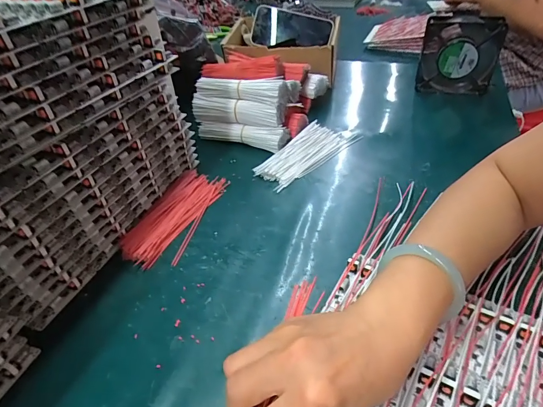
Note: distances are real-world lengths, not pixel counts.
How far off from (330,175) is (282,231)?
4.95 inches

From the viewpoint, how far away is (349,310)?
25.5 centimetres

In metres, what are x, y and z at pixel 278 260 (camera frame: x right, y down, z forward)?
(0.008, 0.061, 0.376)

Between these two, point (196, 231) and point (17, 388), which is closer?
point (17, 388)

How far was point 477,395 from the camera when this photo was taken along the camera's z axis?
9.77 inches

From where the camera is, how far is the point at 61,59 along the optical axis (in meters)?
0.307

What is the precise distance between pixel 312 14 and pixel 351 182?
1.381ft

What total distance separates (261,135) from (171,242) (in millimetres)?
222

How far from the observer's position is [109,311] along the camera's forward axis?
33.8 cm

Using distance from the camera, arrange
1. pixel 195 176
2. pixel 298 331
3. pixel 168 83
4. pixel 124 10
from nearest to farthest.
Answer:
pixel 298 331, pixel 124 10, pixel 168 83, pixel 195 176

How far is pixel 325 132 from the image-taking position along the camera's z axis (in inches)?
21.79

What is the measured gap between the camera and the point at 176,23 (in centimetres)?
59.7

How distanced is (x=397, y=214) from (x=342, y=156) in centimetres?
14.7

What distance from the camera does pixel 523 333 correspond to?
0.284 m

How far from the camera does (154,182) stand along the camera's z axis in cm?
44.4

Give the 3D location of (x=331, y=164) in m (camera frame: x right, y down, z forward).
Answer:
(0.087, -0.056, 0.504)

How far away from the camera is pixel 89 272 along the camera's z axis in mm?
376

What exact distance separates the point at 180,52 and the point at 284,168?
316mm

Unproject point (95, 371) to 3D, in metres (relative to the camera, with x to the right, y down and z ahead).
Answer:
(-0.148, 0.143, 0.295)

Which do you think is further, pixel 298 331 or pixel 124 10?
pixel 124 10

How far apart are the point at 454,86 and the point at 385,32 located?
0.280m

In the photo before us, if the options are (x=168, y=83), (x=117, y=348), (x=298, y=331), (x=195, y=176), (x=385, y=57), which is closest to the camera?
(x=298, y=331)

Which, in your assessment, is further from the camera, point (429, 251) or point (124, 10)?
point (124, 10)
